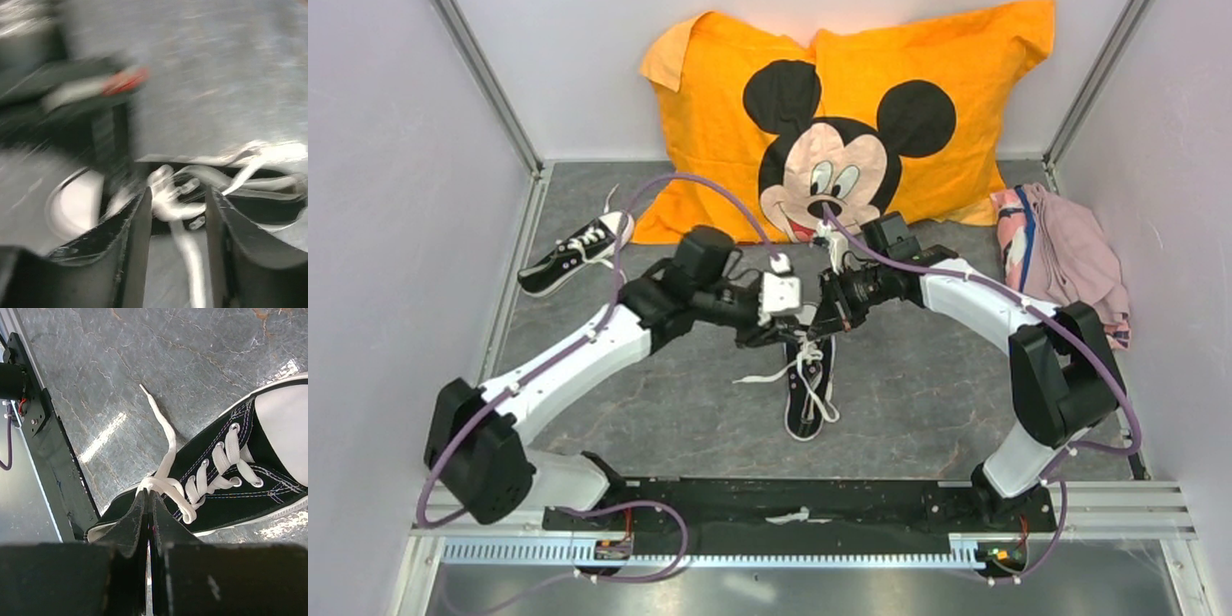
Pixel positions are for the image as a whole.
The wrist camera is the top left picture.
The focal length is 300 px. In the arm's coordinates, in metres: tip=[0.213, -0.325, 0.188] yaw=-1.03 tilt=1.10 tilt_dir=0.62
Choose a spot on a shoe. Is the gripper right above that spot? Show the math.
Shoe: pixel (270, 193)
Where the gripper would land: (205, 210)
Offset right in the picture ≈ 0.061 m
Offset up in the picture ≈ 0.011 m
Picture right, in the arm's axes = (cos(yaw), sin(yaw)) = (cos(-1.03), sin(-1.03)) = (0.515, -0.857)
Picture up, in the arm's axes = (-sin(yaw), cos(yaw)) = (0.857, 0.515)
Move = offset right × picture right + offset up × picture up = 0.061 × (0.515, -0.857) + 0.011 × (0.857, 0.515) = (0.041, -0.047) m
Goal = tip + move = (0.213, -0.325) + (0.041, -0.047) = (0.254, -0.372) m
Distance to move = √(0.041² + (-0.047)²) = 0.062 m
Lined up (within 0.02 m)? 0.062 ≥ 0.02, so no
